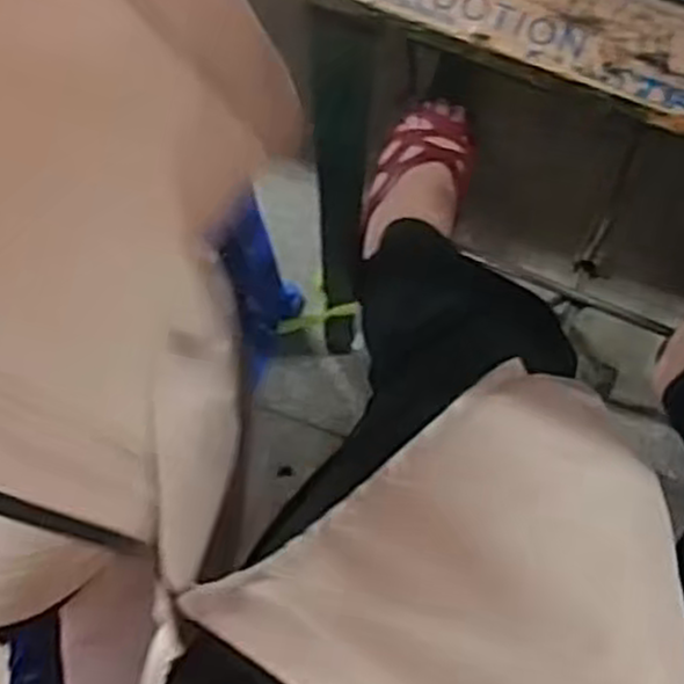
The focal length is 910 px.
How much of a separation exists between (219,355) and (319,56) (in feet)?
0.671

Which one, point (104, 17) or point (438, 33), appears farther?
point (104, 17)

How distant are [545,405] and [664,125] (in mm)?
179

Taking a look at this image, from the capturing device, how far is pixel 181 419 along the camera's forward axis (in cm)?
51.0

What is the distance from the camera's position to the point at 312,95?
514 millimetres

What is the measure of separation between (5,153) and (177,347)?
150 millimetres

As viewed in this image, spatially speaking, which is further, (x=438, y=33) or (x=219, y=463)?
(x=219, y=463)

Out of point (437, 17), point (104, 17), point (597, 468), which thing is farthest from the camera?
point (597, 468)

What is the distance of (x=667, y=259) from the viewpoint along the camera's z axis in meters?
1.039

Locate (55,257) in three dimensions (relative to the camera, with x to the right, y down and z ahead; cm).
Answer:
(-13.9, -4.2, 46.1)

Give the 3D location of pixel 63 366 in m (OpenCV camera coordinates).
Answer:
(-0.138, 0.012, 0.476)

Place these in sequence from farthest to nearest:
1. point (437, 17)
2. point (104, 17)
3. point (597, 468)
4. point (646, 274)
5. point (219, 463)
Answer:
1. point (646, 274)
2. point (219, 463)
3. point (597, 468)
4. point (104, 17)
5. point (437, 17)

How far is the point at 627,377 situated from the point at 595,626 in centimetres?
69.7

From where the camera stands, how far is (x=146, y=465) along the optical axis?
18.50 inches

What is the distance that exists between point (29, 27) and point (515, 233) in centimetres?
78.7

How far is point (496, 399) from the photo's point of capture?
1.608ft

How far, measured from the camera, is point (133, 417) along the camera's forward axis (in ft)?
1.581

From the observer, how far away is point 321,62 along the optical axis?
0.481 meters

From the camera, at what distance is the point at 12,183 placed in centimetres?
43.5

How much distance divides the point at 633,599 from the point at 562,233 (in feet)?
2.349

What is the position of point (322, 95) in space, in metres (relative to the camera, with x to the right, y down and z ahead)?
(-0.010, -0.140, 0.512)

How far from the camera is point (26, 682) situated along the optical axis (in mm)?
742
